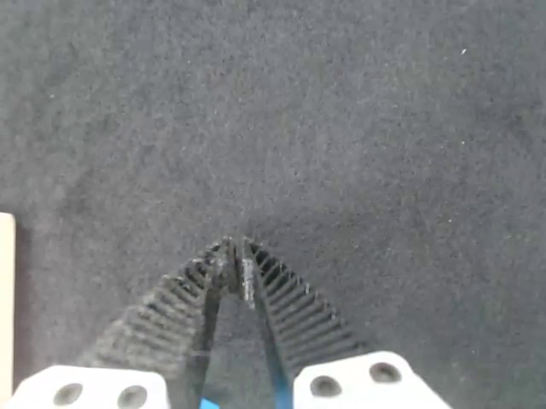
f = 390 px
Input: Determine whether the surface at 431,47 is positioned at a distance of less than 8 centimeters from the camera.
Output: No.
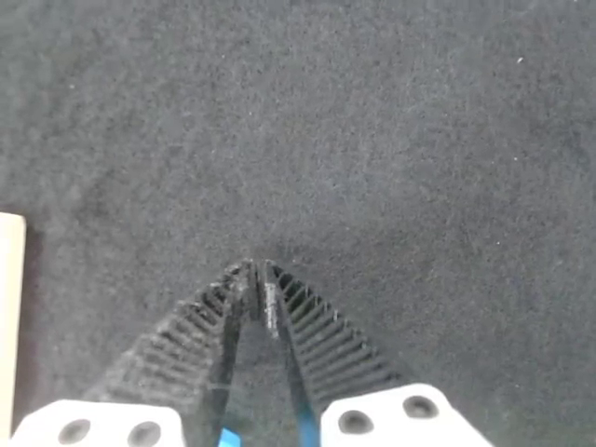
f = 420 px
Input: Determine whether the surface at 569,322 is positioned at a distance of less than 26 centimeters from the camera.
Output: Yes.
